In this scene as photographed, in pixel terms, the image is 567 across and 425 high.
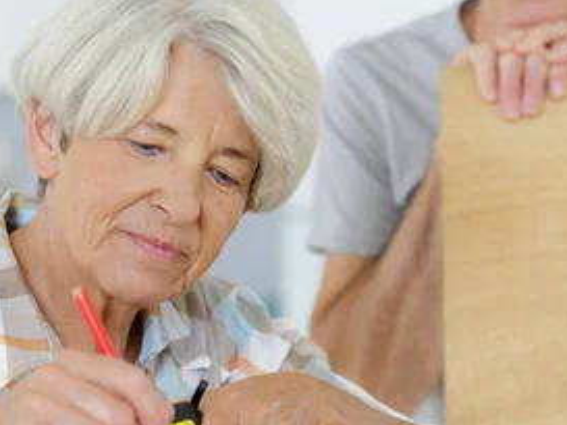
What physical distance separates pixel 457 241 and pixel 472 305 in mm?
63

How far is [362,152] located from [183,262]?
18.6 inches

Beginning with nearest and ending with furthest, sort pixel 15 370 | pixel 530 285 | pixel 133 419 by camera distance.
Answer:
pixel 133 419 → pixel 15 370 → pixel 530 285

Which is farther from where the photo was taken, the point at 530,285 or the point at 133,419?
the point at 530,285

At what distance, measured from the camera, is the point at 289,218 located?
4020 mm

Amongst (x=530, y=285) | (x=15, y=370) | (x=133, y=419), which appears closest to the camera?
(x=133, y=419)

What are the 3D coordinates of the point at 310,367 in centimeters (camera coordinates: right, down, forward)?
(2, 14, 153)

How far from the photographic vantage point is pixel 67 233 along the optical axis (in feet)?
4.56

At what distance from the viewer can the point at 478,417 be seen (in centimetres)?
157

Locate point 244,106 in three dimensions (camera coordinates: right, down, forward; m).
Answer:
(-0.03, -0.09, 1.37)

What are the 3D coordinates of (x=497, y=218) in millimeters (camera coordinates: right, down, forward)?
(205, 6, 1582)

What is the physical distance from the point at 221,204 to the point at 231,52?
131 mm

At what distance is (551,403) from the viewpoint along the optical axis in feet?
5.14

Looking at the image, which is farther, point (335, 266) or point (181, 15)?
point (335, 266)

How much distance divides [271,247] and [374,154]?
301cm

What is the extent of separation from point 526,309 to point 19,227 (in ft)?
1.58

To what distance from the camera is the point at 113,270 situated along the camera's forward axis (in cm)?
137

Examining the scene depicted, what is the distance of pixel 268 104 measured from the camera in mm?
1380

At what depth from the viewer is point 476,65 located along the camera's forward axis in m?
1.58

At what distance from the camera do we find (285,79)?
1393 millimetres

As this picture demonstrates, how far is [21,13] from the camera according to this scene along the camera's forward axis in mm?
4409

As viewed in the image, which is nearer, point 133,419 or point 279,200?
point 133,419

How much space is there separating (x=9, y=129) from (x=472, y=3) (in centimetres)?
308
